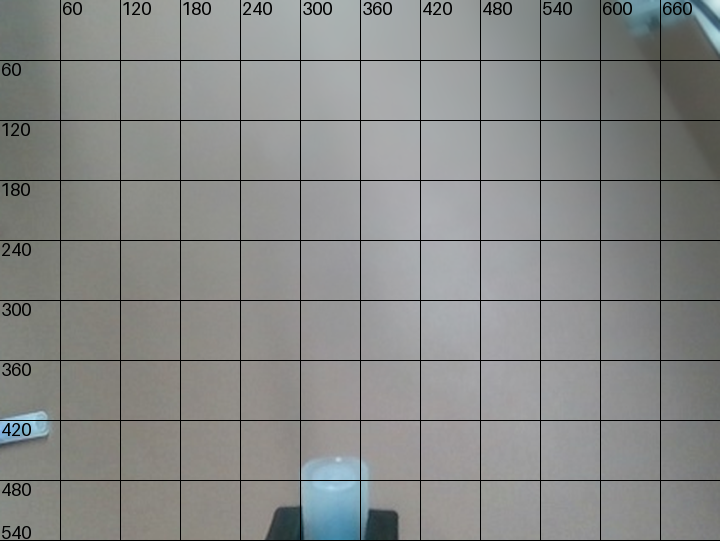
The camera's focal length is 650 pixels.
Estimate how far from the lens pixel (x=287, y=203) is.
17.0 inches

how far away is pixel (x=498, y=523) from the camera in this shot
13.2 inches

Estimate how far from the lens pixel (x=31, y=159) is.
19.2 inches

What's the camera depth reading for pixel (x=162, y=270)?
17.0 inches

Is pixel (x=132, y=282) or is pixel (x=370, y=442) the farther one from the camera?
Pixel (x=132, y=282)

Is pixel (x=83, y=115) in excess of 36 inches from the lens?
No

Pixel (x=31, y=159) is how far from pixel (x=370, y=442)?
12.9 inches

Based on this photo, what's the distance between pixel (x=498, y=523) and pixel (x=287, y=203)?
9.3 inches

